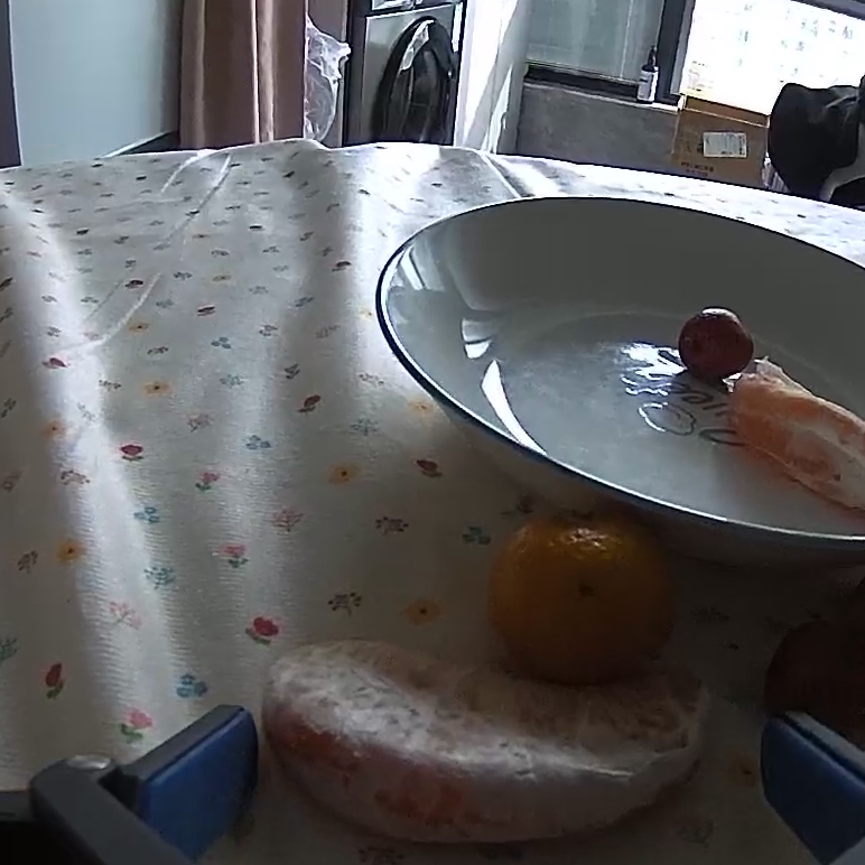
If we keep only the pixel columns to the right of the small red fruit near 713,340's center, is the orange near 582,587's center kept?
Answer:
no
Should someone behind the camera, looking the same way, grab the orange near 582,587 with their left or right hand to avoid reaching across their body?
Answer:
right
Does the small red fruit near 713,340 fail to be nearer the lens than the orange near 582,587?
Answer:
yes
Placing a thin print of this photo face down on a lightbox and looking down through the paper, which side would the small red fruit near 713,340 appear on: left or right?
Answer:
left
